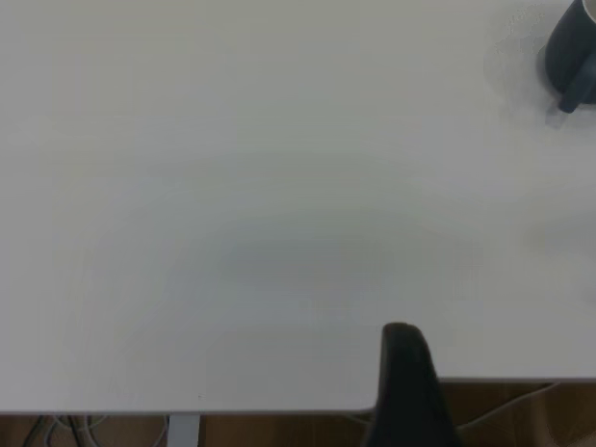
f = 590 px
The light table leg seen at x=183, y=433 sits 58.5 cm from the camera.
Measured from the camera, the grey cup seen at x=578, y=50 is 50.5 cm away.
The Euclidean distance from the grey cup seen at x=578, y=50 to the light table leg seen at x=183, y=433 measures 50.6 cm.
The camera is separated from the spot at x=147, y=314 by 48.5 cm.
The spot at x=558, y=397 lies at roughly 129.0 cm from the camera.
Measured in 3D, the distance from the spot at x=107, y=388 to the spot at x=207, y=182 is 19.3 cm.
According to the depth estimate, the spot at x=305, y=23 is 61.3 cm from the camera.
